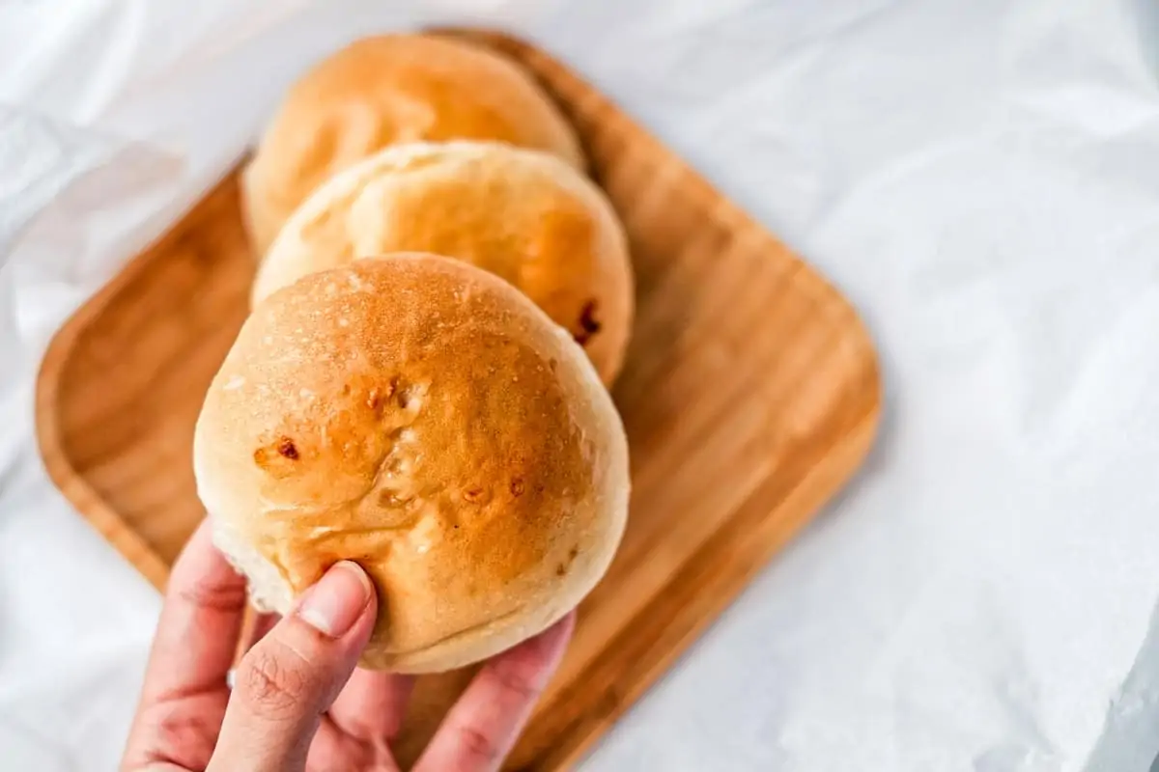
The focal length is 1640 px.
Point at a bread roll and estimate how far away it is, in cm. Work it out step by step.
Pixel: (416, 456)
Endpoints: (228, 355), (610, 557)
Span in pixels = √((610 − 228)² + (557 − 355)²) = 432 px
True span ≈ 9.2 cm
Distance = focal length × true span ÷ span in pixels = 1640 × 9.2 ÷ 432 = 34.9 cm
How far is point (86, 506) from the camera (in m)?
0.458
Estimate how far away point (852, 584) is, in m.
0.462
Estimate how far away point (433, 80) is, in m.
0.448
